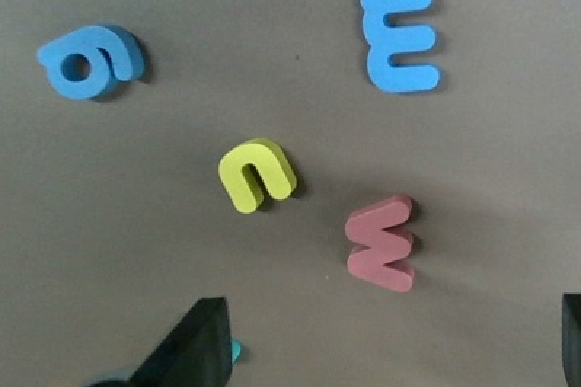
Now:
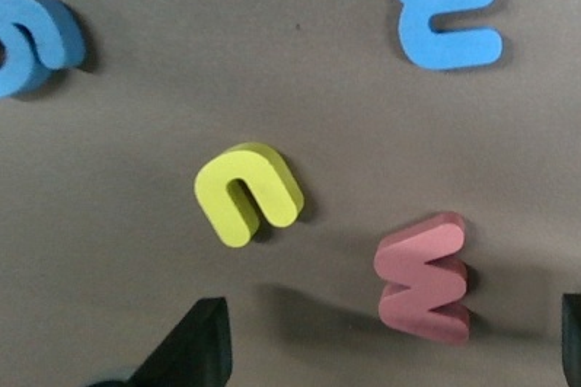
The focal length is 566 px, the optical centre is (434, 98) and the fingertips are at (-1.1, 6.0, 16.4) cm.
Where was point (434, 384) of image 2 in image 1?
[389, 321]
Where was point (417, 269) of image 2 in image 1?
[375, 234]
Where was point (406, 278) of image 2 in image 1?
[368, 241]
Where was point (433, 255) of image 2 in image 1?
[387, 224]
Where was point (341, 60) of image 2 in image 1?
[327, 82]
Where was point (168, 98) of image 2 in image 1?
[202, 104]
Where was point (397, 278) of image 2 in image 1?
[360, 240]
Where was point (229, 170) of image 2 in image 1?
[243, 158]
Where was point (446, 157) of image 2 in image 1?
[399, 154]
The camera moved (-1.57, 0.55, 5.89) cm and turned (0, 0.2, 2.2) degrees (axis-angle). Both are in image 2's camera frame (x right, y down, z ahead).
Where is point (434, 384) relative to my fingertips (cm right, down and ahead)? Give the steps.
In image 1: (389, 321)
Lens distortion: small
Corrected for the turn = (389, 321) rotated by (0, -0.2, -2.2) degrees = (396, 323)
Parallax in y = 323 - 384 = -61 px
Pixels from centre = 323 - 98 = 225 px
Depth = (focal length × move down - pixels from centre × move ahead) / parallax = (566 × 0.55 - 225 × 5.89) / (-61) = (311.3 - 1325.25) / (-61) = -1013.95 / (-61) = 16.6 cm
Right of the camera = (x - centre x) × depth / focal length = (434 - 434) × 16.6 / 566 = 0.0 cm
Down from the camera = (y - centre y) × depth / focal length = (384 - 98) × 16.6 / 566 = 8.4 cm
From the fingertips = (right, down, depth) - fingertips = (0.0, 8.4, 16.6) - (-1.1, 6.0, 16.4) = (1.1, 2.4, 0.2) cm
Is that point where the fingertips would close? no
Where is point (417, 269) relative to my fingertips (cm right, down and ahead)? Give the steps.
In image 1: (375, 234)
Lens distortion: small
Corrected for the turn = (375, 234) rotated by (0, -0.2, -2.2) degrees = (378, 236)
Parallax in x = 378 - 417 = -39 px
Pixels from centre = 378 - 434 = -56 px
Depth = (focal length × move right - pixels from centre × move ahead) / parallax = (566 × (-1.57) - (-56) × 5.89) / (-39) = (-888.62 - (-329.84)) / (-39) = -558.78 / (-39) = 14.3 cm
Right of the camera = (x - centre x) × depth / focal length = (417 - 434) × 14.3 / 566 = -0.4 cm
Down from the camera = (y - centre y) × depth / focal length = (269 - 98) × 14.3 / 566 = 4.3 cm
From the fingertips = (right, down, depth) - fingertips = (-0.4, 4.3, 14.3) - (-1.1, 6.0, 16.4) = (0.7, -1.7, -2.1) cm
Is that point where the fingertips would close? no
